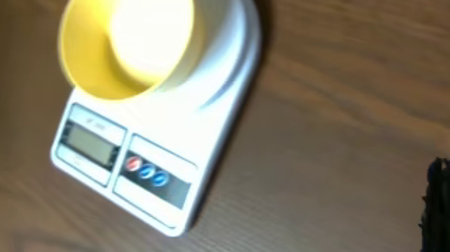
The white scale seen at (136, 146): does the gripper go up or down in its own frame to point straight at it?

down

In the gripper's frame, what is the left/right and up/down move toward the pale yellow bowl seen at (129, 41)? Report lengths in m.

0.047m to the left, 0.072m down

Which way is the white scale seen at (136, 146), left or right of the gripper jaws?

left

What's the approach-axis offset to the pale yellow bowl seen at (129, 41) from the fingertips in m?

~0.285m

